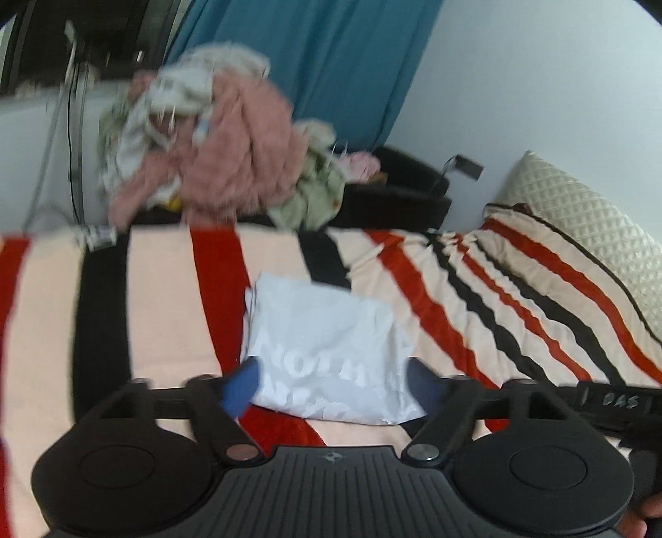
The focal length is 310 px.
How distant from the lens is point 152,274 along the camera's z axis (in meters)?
0.398

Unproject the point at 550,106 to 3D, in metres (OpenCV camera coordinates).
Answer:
(1.002, -0.852, 0.981)

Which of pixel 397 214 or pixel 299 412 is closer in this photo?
pixel 299 412

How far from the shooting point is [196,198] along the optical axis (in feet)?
2.879

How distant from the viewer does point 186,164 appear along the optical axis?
880mm

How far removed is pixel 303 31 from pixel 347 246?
4.255 ft

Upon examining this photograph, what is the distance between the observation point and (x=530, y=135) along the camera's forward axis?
3.627ft

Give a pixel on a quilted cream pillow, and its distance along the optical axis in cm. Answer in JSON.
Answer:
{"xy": [579, 207], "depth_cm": 95.7}

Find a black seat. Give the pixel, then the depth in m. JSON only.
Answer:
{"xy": [397, 195], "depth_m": 1.251}

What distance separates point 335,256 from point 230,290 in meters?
0.233

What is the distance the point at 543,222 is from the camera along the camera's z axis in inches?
39.83

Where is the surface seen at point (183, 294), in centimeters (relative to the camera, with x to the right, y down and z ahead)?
(-21.1, 0.7, 39.6)

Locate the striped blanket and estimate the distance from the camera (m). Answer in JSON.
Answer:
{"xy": [476, 298], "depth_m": 0.682}

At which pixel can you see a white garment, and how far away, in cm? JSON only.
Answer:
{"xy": [327, 352], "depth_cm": 40.9}

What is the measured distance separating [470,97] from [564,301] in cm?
116.4

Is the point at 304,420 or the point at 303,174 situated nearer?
the point at 304,420

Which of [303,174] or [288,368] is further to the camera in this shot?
[303,174]

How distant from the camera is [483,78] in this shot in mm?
1211

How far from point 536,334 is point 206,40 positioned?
5.417 ft

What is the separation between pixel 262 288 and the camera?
0.449 m

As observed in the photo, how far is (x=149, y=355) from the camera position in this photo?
304 millimetres
